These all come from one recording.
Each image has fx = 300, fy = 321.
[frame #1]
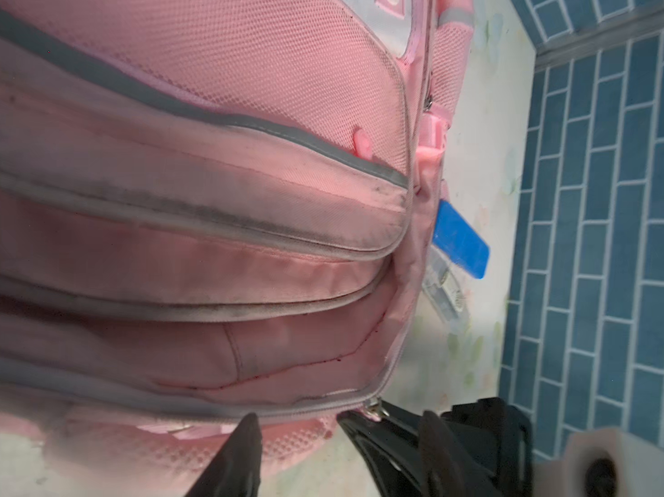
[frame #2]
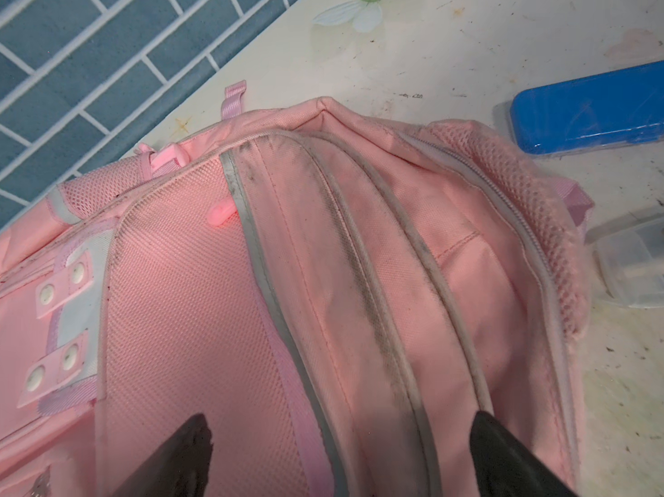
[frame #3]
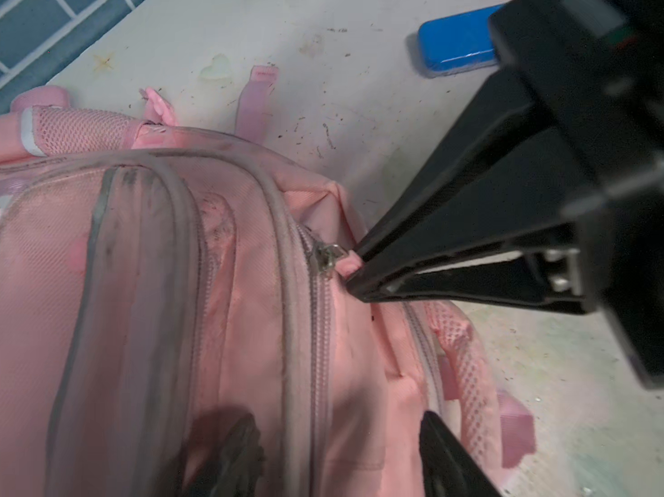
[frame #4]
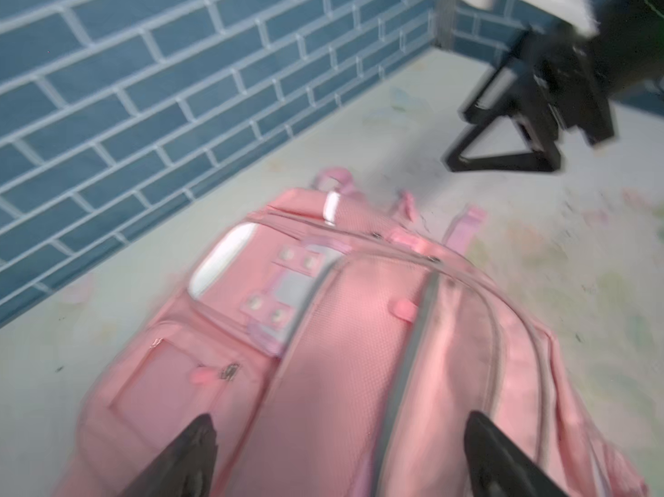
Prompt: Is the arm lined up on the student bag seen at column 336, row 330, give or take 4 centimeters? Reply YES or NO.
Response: NO.

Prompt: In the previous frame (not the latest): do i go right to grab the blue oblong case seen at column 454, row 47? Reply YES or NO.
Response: YES.

